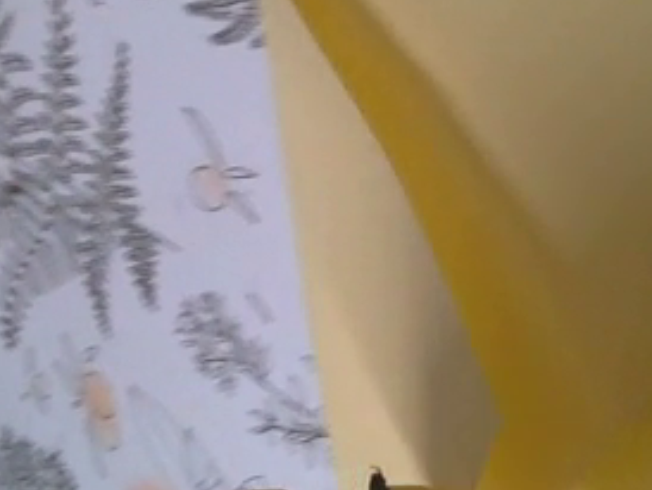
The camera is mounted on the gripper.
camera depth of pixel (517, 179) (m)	0.11
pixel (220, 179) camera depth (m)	0.15
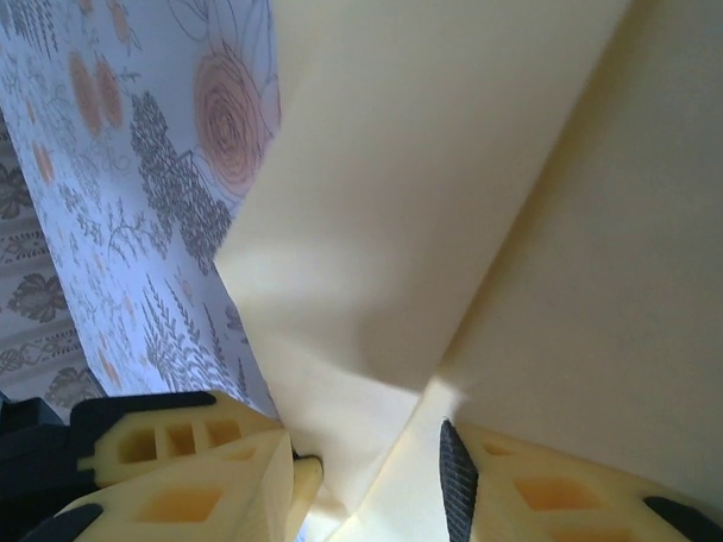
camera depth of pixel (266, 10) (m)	0.10
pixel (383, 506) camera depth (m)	0.13
